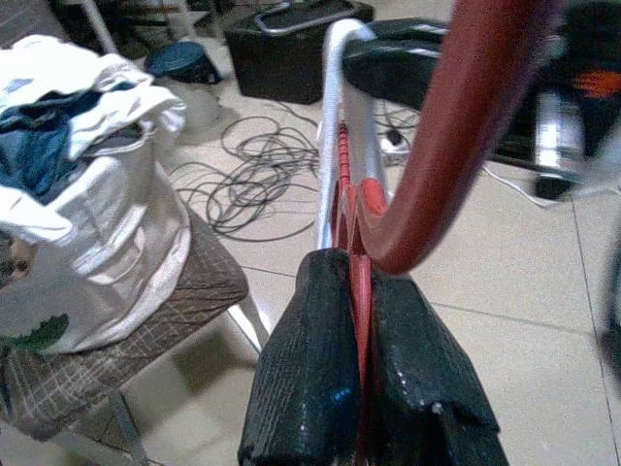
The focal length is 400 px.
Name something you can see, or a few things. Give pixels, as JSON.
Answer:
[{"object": "hanger", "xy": [457, 116]}]

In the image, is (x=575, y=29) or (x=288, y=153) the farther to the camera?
(x=288, y=153)

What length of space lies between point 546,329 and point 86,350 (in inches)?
40.01

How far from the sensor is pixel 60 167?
0.452 meters

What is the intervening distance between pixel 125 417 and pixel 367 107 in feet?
3.262

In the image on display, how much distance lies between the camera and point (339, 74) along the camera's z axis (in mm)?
163

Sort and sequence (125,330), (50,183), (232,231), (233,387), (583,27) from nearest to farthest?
1. (583,27)
2. (50,183)
3. (125,330)
4. (233,387)
5. (232,231)

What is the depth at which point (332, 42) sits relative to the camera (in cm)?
16.4

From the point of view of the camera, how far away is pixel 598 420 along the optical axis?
0.844 m

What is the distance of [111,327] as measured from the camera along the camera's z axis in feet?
1.960

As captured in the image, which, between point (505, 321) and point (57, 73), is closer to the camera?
point (57, 73)

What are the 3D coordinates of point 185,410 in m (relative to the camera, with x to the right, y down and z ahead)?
(-0.295, 0.413, 0.917)

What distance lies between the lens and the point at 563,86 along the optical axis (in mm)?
137

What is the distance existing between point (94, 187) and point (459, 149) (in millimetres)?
520

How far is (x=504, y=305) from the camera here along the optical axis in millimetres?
1037

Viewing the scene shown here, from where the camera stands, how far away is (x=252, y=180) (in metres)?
1.388

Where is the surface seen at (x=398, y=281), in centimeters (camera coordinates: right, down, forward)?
(1.6, 0.9, 7.4)

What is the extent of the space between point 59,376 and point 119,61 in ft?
1.529
